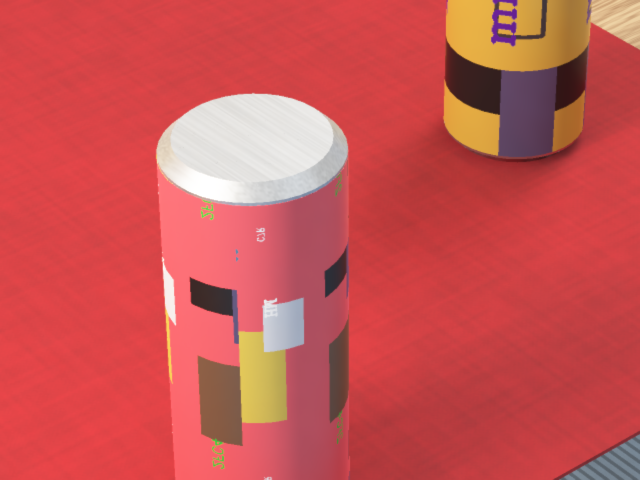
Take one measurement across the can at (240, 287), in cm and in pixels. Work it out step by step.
Real size ≈ 5.2 cm
Opposite edges: (164, 287), (348, 287)
Apparent size = 348 - 164 = 184 px
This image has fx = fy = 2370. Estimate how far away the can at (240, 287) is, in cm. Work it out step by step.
Depth = focal length · real size / apparent size = 2370 · 5.2 / 184 = 67.0 cm
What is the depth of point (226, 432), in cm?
68.3
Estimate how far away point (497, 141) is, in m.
0.877
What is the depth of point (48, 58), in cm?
95.0
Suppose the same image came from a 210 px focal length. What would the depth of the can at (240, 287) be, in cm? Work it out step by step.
Depth = focal length · real size / apparent size = 210 · 5.2 / 184 = 5.9 cm
